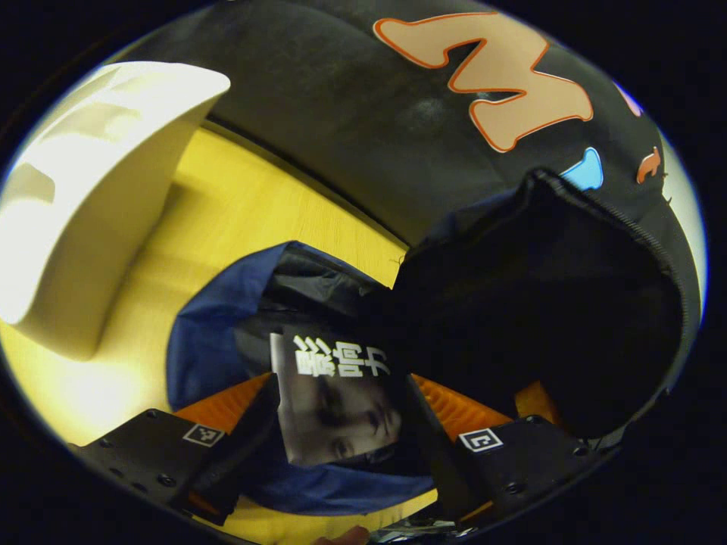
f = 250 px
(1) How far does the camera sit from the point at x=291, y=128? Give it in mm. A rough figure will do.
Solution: The distance between the lens and the point at x=291, y=128 is 324 mm.
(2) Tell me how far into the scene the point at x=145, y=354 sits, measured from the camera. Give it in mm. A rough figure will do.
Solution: The distance from the camera to the point at x=145, y=354 is 156 mm.
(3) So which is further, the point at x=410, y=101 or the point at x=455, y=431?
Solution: From the camera's viewpoint, the farther of the point at x=410, y=101 and the point at x=455, y=431 is the point at x=410, y=101.
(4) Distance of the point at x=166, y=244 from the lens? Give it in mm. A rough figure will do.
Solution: The point at x=166, y=244 sits 234 mm from the camera.
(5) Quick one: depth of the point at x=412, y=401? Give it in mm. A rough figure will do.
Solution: The camera is separated from the point at x=412, y=401 by 118 mm.
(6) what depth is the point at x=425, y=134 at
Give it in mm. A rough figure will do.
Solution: Relative to the camera, the point at x=425, y=134 sits at a depth of 319 mm.
